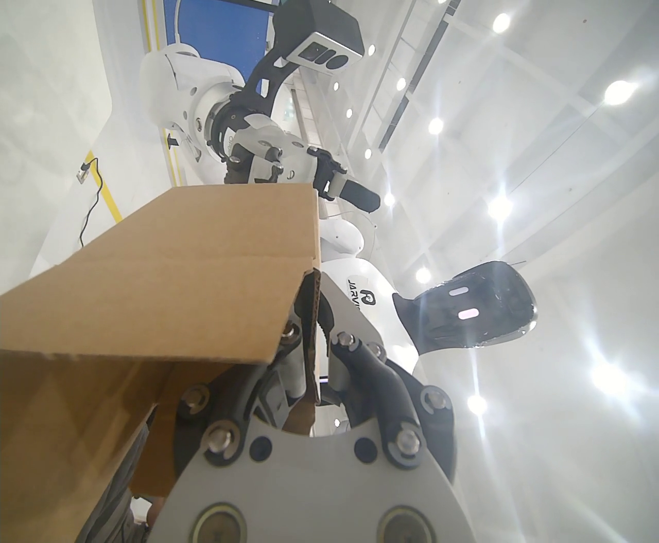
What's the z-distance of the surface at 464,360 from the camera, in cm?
Roughly 388.5 cm.

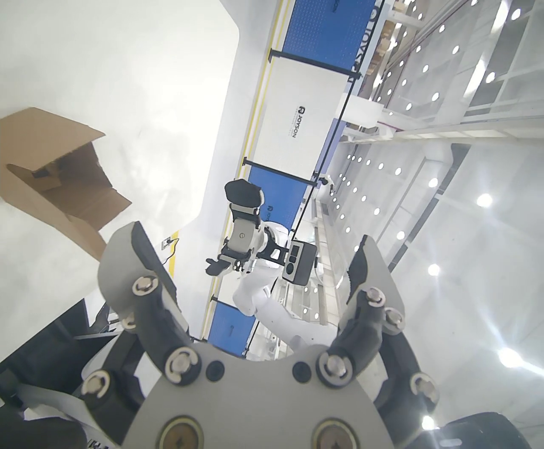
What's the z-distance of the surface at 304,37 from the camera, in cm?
Roughly 238.0 cm.

